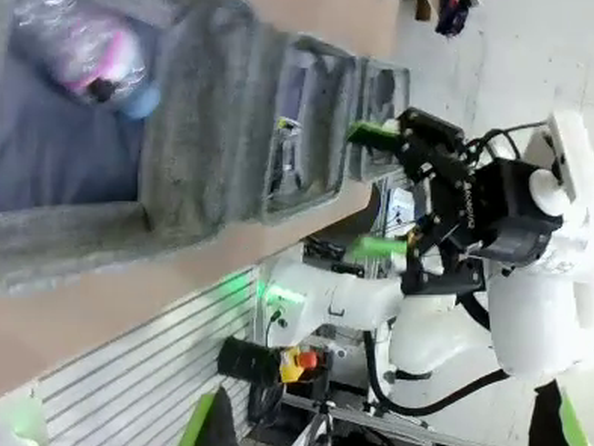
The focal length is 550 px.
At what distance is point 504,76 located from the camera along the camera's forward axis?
11.509 ft

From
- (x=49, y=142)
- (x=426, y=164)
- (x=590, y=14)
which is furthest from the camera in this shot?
(x=590, y=14)

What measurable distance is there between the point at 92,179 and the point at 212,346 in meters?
0.63

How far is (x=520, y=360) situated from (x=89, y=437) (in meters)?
0.57

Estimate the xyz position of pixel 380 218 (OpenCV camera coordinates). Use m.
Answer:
(0.333, -0.020, 2.181)

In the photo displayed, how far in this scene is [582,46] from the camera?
10.597 ft

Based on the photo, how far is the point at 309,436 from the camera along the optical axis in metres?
1.34

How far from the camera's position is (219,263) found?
69.0 cm

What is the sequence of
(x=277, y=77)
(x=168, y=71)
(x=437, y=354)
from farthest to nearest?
(x=437, y=354), (x=277, y=77), (x=168, y=71)

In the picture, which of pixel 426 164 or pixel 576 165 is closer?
pixel 576 165

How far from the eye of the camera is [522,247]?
42.2cm

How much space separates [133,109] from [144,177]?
0.284ft

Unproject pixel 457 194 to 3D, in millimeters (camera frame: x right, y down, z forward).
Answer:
(126, -24, 419)

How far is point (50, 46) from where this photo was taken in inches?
14.23

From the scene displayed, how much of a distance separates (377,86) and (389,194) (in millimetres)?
1113

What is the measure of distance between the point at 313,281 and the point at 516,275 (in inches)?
26.79

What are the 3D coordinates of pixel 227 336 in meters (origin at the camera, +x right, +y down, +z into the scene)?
(-0.140, 0.222, 1.062)

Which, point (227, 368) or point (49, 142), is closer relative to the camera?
point (49, 142)

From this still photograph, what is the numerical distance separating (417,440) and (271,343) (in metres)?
3.11

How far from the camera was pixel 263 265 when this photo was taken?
1148 millimetres

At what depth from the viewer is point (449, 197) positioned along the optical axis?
418 millimetres

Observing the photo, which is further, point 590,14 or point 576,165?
point 590,14

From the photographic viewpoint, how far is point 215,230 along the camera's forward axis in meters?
0.50
